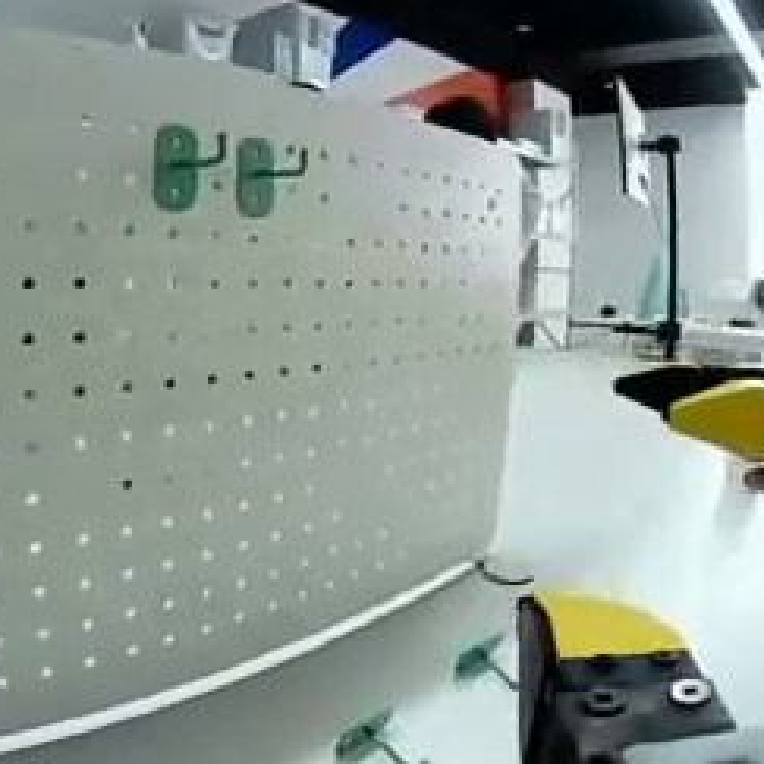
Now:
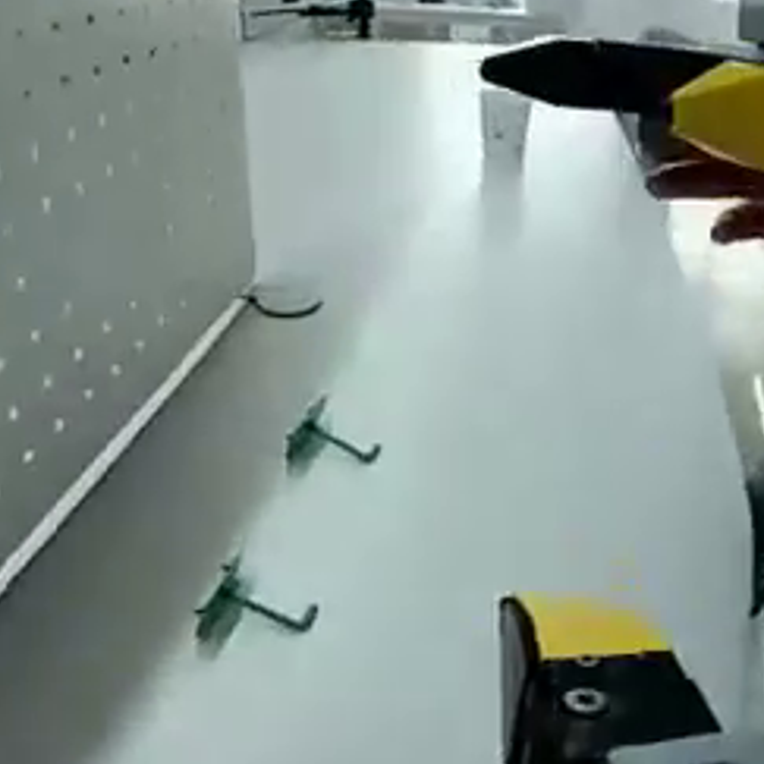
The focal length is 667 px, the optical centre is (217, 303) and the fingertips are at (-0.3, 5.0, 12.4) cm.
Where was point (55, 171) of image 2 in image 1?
[353, 422]
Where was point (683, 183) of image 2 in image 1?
out of view
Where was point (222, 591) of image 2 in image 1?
[365, 729]
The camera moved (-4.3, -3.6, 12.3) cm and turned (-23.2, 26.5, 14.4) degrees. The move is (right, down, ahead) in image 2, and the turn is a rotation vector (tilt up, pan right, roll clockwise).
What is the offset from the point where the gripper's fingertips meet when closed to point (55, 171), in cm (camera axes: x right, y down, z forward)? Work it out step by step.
Match in image 1: (353, 422)
Lens distortion: too large to triangulate
Depth by eye: about 28.8 cm
Right of the camera: about -7.3 cm
Down from the camera: about -5.9 cm
From the fingertips = (right, down, depth) - fingertips = (-7.3, -5.9, 28.8) - (-0.3, 5.0, 12.4) = (-7.0, -10.9, 16.4) cm
Between the fingers? no
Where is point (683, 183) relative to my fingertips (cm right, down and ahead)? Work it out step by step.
Match in image 1: out of view, so can't triangulate
Depth by eye: about 21.5 cm
Right of the camera: about 18.6 cm
Down from the camera: about -4.7 cm
From the fingertips = (right, down, depth) - fingertips = (18.6, -4.7, 21.5) - (-0.3, 5.0, 12.4) = (18.9, -9.7, 9.1) cm
Between the fingers? no
